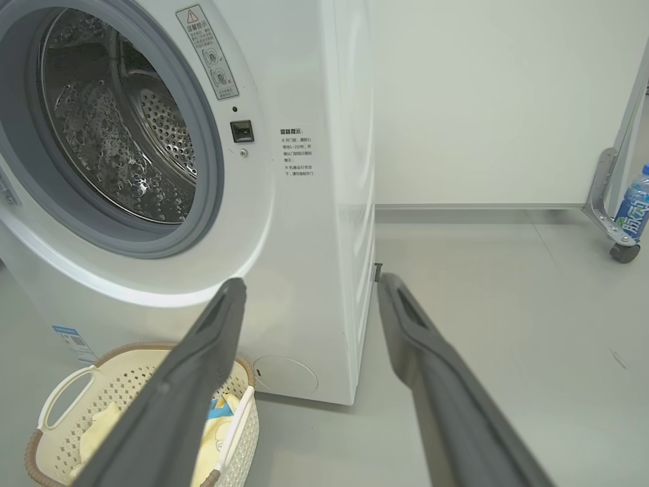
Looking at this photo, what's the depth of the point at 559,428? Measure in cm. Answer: 50.8 cm
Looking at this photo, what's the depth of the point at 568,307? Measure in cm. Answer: 70.9 cm
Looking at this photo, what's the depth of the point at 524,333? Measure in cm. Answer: 66.4 cm
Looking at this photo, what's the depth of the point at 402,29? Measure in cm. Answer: 78.0 cm
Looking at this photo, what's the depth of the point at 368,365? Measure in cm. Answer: 62.9 cm
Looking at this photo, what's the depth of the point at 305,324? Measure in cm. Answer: 44.9 cm
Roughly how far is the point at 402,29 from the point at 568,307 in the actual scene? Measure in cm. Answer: 71.7 cm
